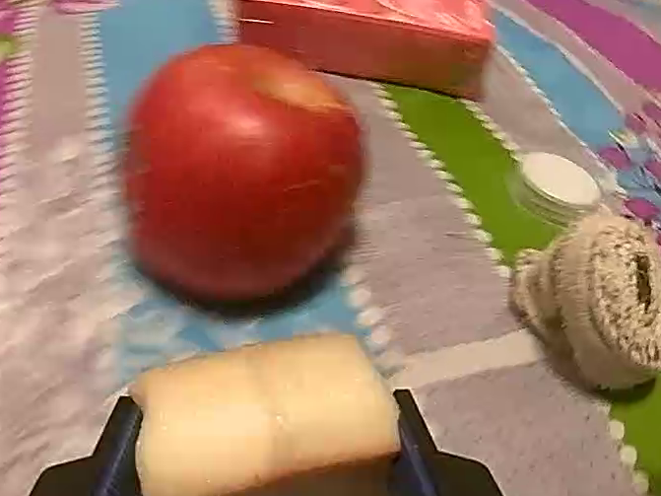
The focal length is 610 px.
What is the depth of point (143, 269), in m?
0.190
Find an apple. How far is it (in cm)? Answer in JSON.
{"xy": [241, 147], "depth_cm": 16.5}
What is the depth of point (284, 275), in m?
0.179
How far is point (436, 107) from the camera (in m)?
0.281
